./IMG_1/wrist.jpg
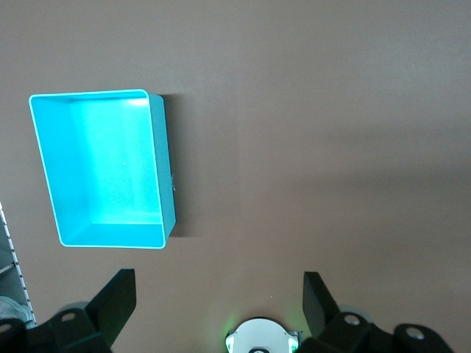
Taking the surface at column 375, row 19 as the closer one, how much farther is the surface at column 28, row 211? 18.9 cm
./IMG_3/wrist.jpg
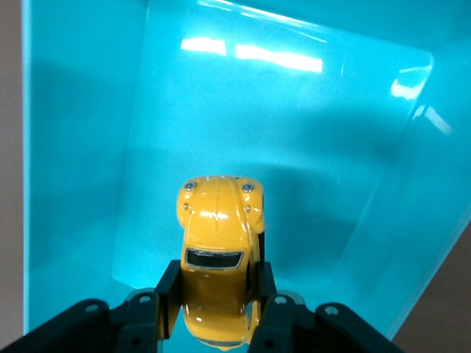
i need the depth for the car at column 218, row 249 14.2 cm
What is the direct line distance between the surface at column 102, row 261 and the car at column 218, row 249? 19.7 cm
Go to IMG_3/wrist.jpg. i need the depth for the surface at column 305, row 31 21.0 cm
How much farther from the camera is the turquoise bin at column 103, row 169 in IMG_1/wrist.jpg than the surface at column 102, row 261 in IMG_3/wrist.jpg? 38.6 cm
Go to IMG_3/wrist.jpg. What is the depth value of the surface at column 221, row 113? 24.2 cm
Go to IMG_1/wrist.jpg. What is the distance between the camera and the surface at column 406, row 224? 63.1 cm
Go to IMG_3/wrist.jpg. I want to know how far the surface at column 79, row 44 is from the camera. 17.6 cm
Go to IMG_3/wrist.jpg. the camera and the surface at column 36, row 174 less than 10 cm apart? no
